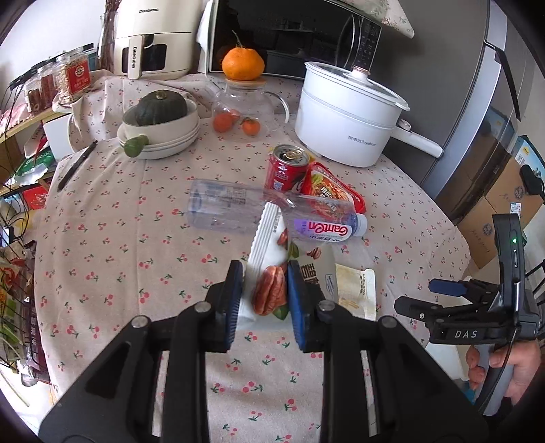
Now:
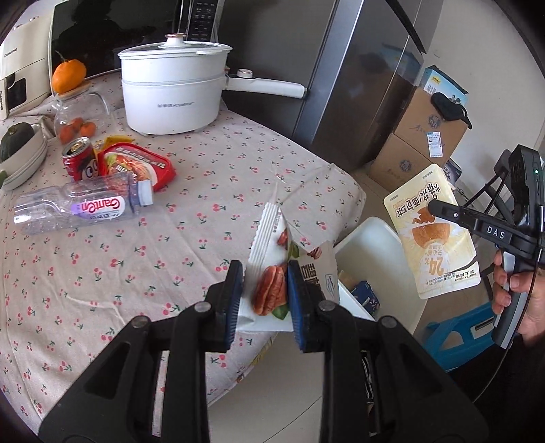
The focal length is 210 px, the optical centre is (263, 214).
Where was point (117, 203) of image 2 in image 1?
[345, 231]
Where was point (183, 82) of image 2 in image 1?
[376, 124]
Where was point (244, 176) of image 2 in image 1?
[408, 225]
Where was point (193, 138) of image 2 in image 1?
[363, 174]
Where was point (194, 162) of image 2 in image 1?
[372, 201]
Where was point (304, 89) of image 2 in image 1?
[441, 150]
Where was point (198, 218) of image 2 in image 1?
[386, 256]
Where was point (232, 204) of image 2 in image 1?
[405, 249]
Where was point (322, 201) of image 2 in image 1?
[452, 258]
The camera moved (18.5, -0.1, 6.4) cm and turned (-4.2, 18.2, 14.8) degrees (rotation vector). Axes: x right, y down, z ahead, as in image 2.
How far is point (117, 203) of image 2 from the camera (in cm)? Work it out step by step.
Match in image 1: (345, 231)
Lens distortion: too large to triangulate
Estimated depth: about 19.5 cm
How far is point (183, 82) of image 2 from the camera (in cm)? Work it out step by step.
Match in image 1: (376, 124)
Lens distortion: too large to triangulate
Estimated depth: about 28.6 cm
